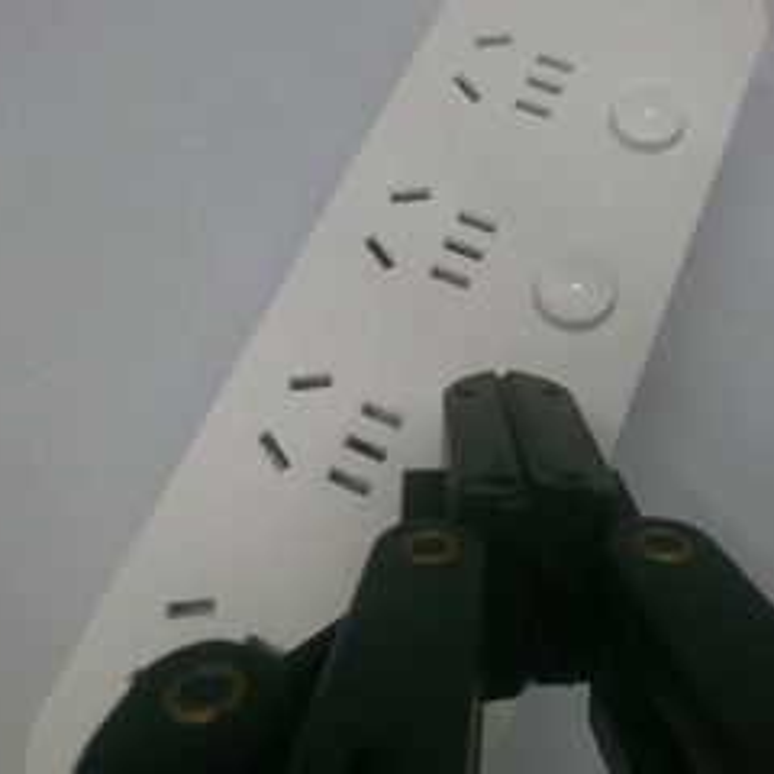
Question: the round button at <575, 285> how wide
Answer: 14 mm

